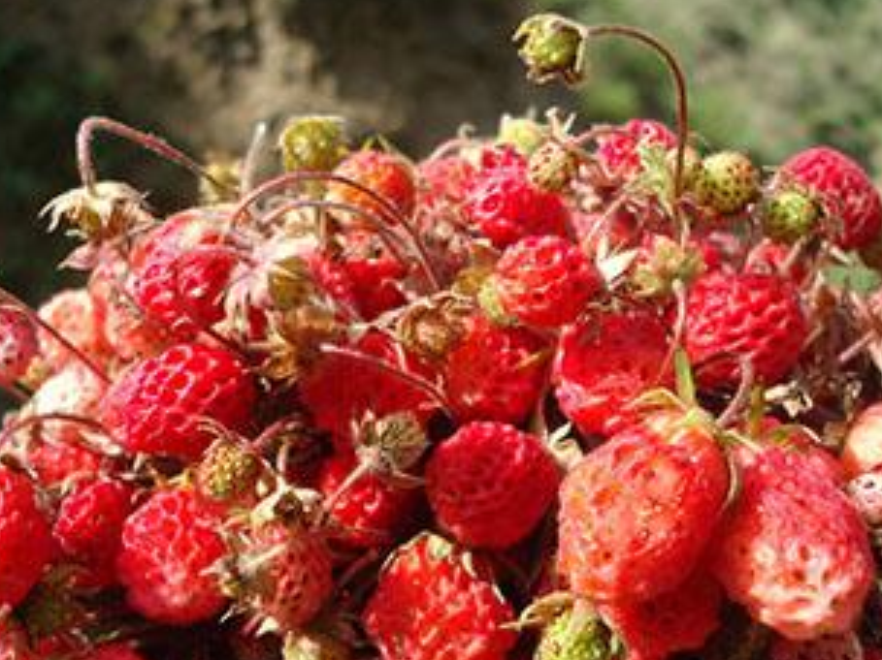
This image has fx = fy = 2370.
Measured side to side, is the ripe red fruit seen at (641, 510) larger than 1 inch? Reply YES or NO.
=> NO.
Measured side to side, is the red strawberry seen at (796, 548) larger than 1 inch? Reply YES or NO.
=> NO.
camera to the curved stem seen at (676, 88) distance pls
Tell me briefly.
=> About 9.1 inches.
